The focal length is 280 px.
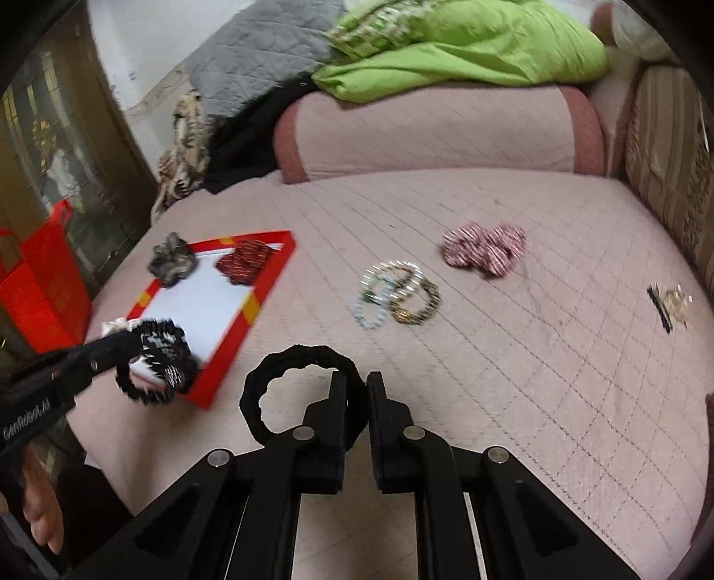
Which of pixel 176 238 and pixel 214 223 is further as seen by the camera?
pixel 214 223

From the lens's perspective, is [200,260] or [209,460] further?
[200,260]

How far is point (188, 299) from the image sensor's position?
36.6 centimetres

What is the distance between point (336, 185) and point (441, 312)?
38.2cm

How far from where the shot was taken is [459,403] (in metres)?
0.189

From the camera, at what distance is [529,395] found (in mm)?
174

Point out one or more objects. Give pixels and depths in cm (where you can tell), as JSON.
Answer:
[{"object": "pink quilted bed", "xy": [513, 357], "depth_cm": 20.0}, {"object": "pink bolster", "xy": [429, 130], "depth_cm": 45.4}, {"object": "red bag", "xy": [40, 277]}, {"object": "black hair tie ring", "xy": [268, 397]}]

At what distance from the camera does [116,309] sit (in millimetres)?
448

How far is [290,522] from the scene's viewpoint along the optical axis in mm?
45

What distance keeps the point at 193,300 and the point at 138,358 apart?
257mm

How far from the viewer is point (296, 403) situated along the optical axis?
225 mm

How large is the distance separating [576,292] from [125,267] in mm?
1022

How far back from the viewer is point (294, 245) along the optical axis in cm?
38.3

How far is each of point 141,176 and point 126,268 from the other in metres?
0.689

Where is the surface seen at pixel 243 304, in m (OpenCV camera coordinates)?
(-0.120, -0.003, 0.285)

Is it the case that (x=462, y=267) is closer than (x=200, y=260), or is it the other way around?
(x=462, y=267)

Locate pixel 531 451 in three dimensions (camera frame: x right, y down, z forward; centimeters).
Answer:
(12.7, 10.2, 14.4)

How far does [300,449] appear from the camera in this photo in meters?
0.068
